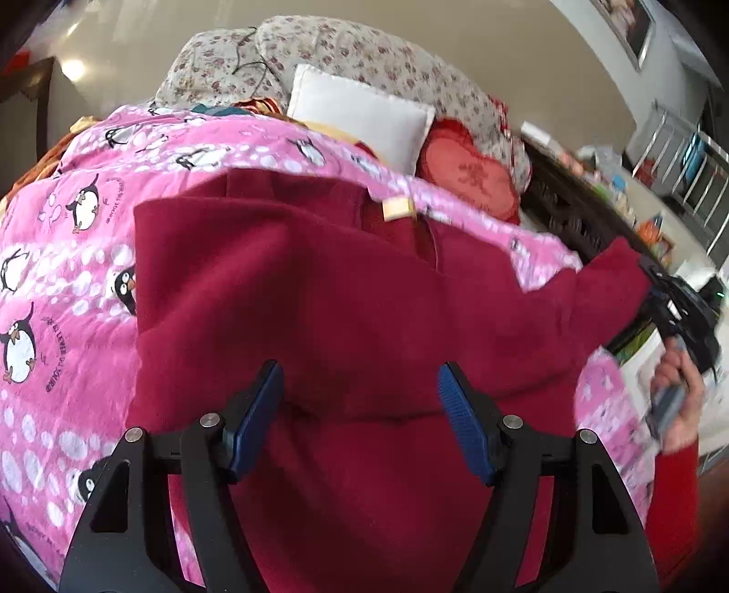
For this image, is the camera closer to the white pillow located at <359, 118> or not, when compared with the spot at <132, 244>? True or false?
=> False.
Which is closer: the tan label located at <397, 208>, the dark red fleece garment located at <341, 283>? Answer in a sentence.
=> It looks like the dark red fleece garment is nearer.
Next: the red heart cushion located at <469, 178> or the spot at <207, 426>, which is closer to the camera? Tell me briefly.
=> Going with the spot at <207, 426>.
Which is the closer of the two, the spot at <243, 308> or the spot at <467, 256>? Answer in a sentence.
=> The spot at <243, 308> is nearer the lens.
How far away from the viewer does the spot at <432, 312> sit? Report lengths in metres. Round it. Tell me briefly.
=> About 0.20 m from the camera.
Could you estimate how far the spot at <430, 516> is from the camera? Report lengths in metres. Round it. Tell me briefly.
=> 0.14 m from the camera.
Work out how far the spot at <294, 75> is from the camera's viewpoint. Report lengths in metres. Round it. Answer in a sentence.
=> The camera is 0.57 m from the spot at <294, 75>.
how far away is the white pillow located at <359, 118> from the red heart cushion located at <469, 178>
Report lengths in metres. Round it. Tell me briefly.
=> About 0.37 m, straight-line.
